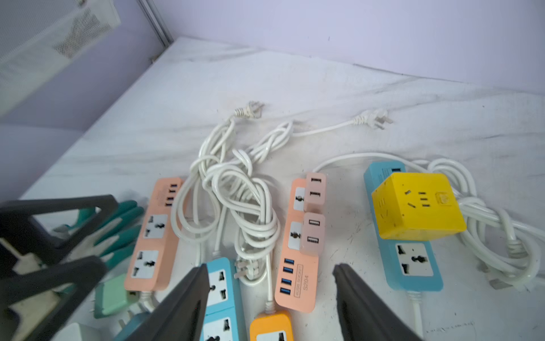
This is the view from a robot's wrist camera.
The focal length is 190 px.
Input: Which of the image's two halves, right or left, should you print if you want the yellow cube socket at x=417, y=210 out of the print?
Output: Left
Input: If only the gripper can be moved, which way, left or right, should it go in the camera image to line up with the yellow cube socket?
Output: Right
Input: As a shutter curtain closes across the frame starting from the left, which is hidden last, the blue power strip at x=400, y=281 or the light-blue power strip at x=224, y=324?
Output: The blue power strip
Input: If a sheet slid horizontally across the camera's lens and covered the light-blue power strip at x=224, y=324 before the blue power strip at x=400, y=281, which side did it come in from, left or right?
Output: Left
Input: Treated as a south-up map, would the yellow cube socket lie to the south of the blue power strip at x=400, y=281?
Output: Yes
